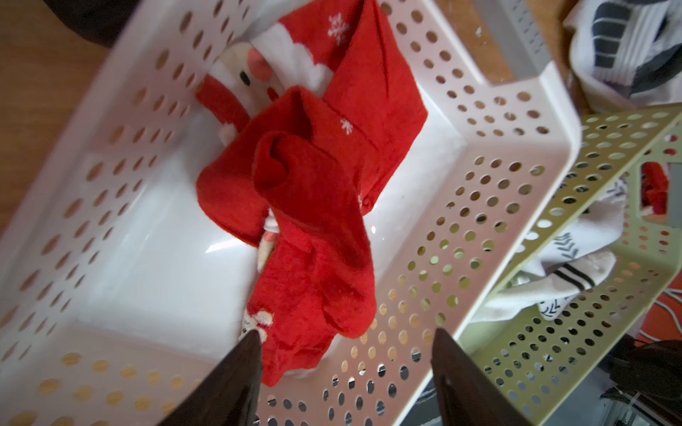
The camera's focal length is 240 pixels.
Prompt: Along the approach axis, how far is the white perforated plastic basket near column 490, row 176 ahead of the jaws? Tell me briefly.
Response: 5 inches or so.

Prompt: How much left-right adjustment before the fingers are lined up with the white perforated plastic basket near column 490, row 176? Tell me briefly.
Response: Estimate: 5 inches right.

